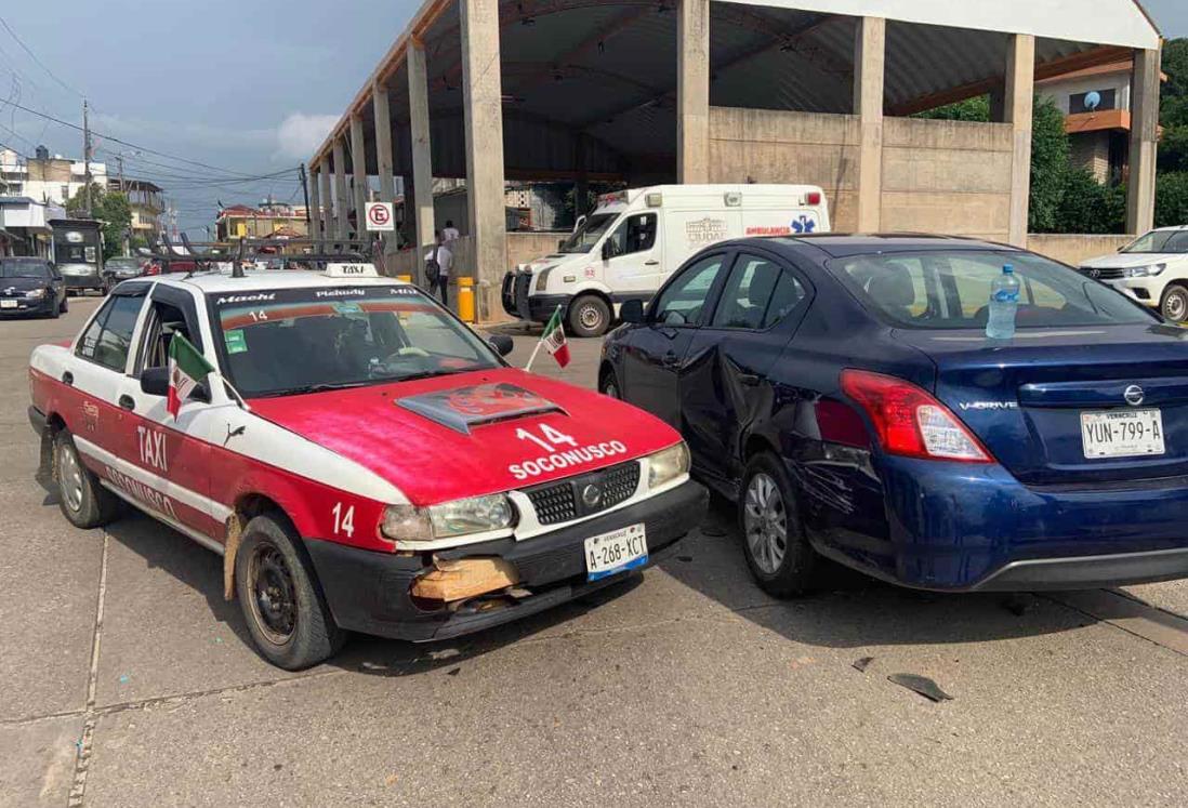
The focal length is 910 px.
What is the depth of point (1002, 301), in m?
3.557
